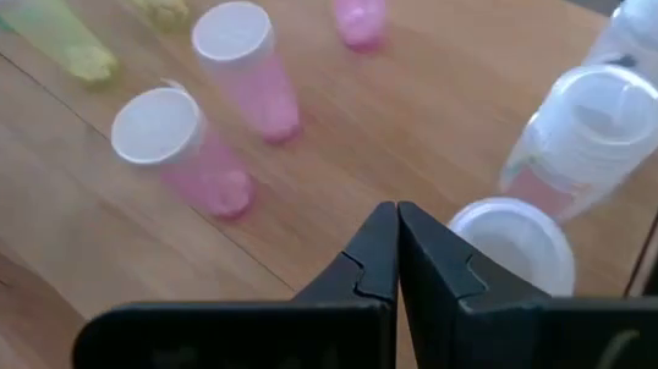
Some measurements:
Does the white cap seen at (158, 126) fit in 0.6 inches of space side to side? (Y/N)
Answer: N
